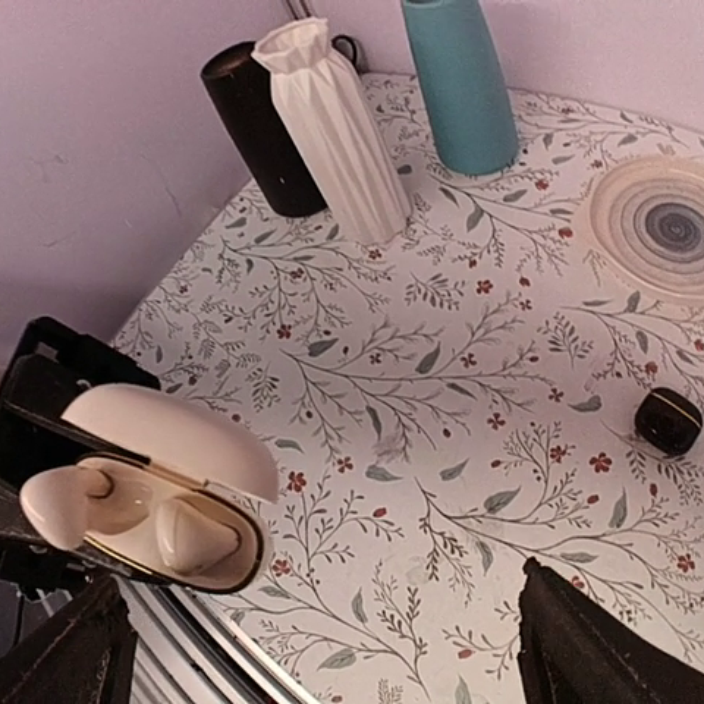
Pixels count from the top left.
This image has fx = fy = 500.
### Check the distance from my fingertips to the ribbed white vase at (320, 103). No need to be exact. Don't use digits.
thirty-nine centimetres

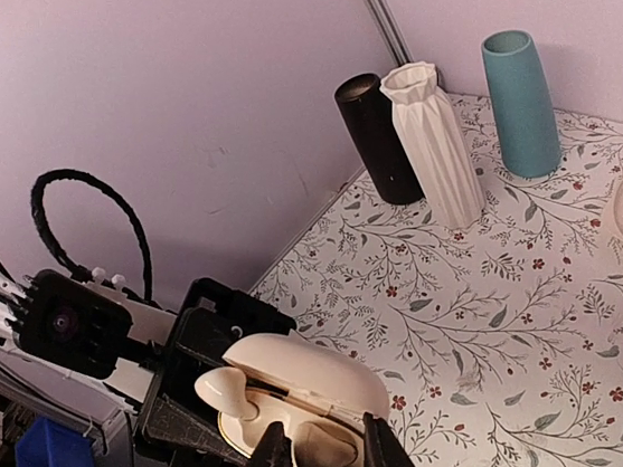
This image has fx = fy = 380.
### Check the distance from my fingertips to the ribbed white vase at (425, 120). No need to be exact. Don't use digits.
thirty-nine centimetres

